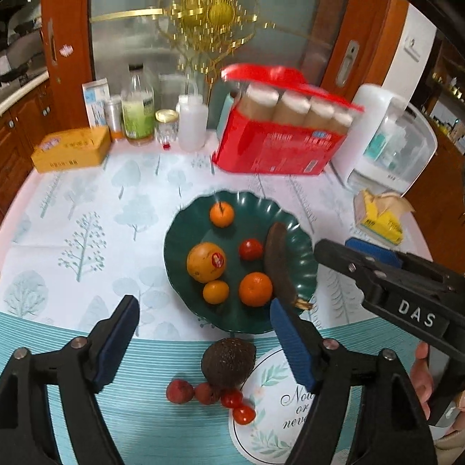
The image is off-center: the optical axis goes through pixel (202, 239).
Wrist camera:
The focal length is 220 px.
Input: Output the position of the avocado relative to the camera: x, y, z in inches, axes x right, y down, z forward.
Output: (1.1, 5.0, 8.2)
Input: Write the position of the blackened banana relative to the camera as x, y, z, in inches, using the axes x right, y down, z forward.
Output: (4.3, 1.2, 11.8)
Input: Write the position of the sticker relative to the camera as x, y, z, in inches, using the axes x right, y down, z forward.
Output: (0.8, 0.9, 10.8)
